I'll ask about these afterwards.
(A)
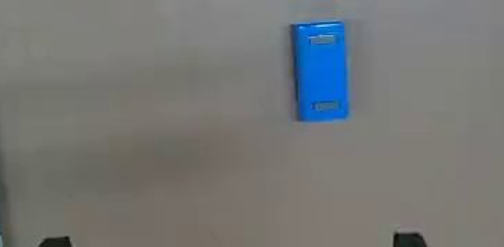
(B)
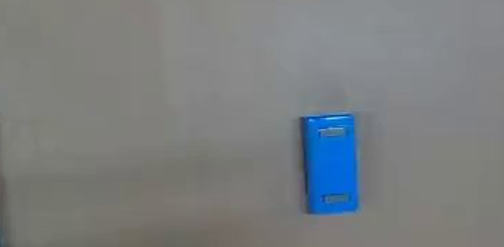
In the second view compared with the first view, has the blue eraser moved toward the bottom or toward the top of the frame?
Toward the bottom.

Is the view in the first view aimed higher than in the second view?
No.

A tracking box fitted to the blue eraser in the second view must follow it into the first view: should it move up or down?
Up.

